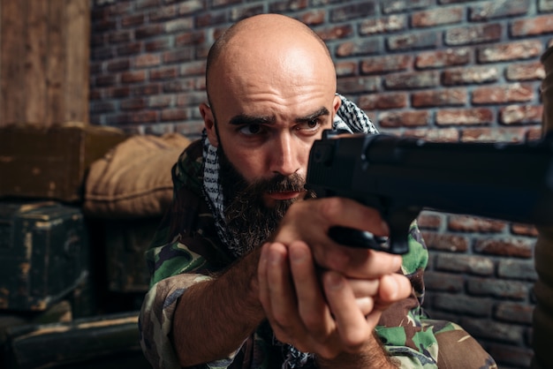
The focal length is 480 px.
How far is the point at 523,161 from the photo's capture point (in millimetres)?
391

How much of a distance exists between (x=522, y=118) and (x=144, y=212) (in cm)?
141

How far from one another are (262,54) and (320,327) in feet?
1.93

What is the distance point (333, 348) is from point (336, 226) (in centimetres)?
17

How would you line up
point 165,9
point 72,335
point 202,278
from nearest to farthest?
point 202,278
point 72,335
point 165,9

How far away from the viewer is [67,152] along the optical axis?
1920 mm

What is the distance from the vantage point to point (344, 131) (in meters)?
0.60

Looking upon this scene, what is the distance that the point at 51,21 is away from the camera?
8.76 ft

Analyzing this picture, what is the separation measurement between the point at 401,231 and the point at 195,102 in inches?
82.3

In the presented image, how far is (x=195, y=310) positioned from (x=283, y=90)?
0.44 metres

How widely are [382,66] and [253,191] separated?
126 cm

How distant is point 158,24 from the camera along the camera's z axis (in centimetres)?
256

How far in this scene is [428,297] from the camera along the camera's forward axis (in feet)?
6.22

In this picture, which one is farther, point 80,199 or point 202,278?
point 80,199

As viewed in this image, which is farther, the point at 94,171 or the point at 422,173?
the point at 94,171

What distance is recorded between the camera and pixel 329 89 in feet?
3.23

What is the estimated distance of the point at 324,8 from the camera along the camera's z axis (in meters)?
2.11

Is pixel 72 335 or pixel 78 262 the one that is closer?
pixel 72 335

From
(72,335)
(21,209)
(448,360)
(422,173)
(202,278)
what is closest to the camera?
(422,173)

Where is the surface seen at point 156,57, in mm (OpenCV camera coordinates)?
(-645, -683, 2576)

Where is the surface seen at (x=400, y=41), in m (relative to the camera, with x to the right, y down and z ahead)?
(0.50, -0.58, 1.94)

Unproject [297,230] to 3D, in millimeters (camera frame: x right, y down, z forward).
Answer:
(25, 55, 565)

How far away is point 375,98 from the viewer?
2.01 metres
